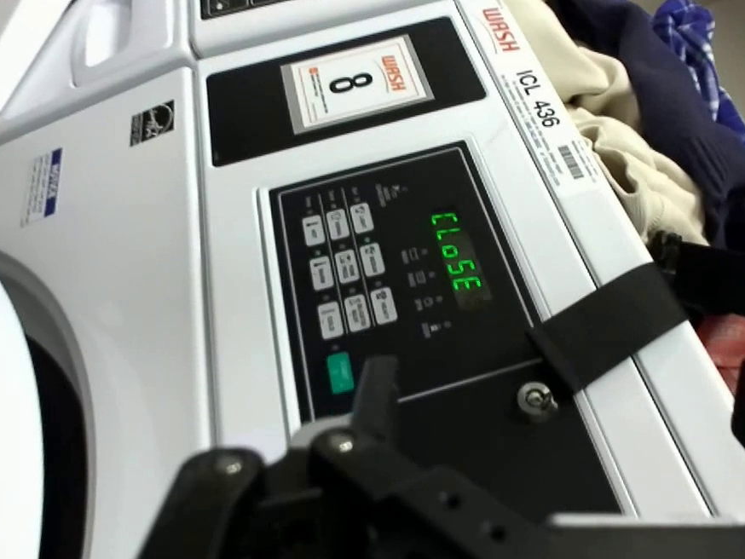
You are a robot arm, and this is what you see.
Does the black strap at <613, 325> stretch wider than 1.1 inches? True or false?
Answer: True
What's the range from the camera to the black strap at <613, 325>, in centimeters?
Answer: It's roughly 32.5 centimeters from the lens.
